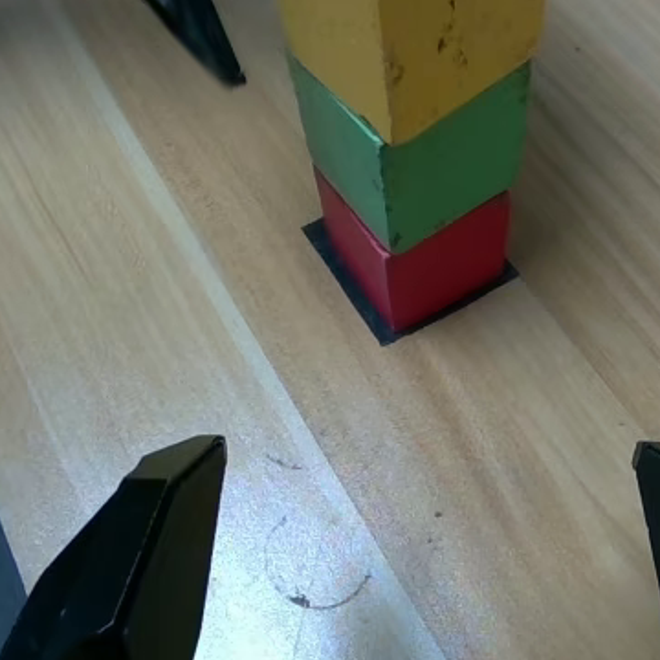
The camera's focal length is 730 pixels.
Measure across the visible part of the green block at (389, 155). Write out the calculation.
Actual size: about 5.5 cm
Edges: (311, 153), (520, 160)
Apparent size = sqrt((520 - 311)^2 + (160 - 153)^2) = 209 px
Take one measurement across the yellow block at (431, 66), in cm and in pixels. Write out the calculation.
Actual size: about 4.6 cm
Edges: (305, 66), (517, 66)
Apparent size = 517 - 305 = 212 px
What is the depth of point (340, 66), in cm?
14.8
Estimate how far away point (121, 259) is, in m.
0.245
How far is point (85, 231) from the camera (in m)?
0.251
